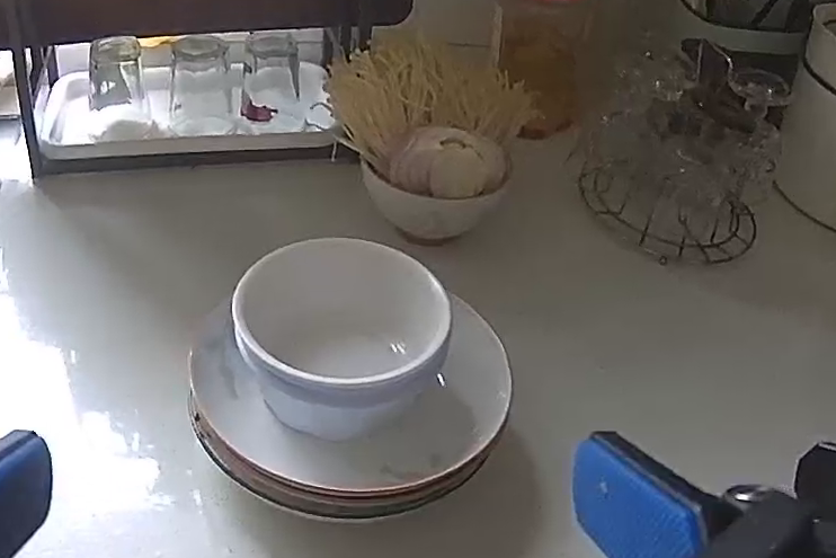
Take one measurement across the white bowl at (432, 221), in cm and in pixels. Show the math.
True size: about 9.0 cm
Edges: (370, 198), (488, 213)
Size in pixels = sqrt((488 - 370)^2 + (213 - 198)^2) = 119 px
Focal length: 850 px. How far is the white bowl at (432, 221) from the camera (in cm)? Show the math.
Depth = focal length * true size / size in pixels = 850 * 9.0 / 119 = 64.3 cm
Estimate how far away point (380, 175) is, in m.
0.626
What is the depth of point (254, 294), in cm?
48.8
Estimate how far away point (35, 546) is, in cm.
43.2
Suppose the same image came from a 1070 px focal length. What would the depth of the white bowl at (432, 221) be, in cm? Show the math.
Depth = focal length * true size / size in pixels = 1070 * 9.0 / 119 = 80.9 cm
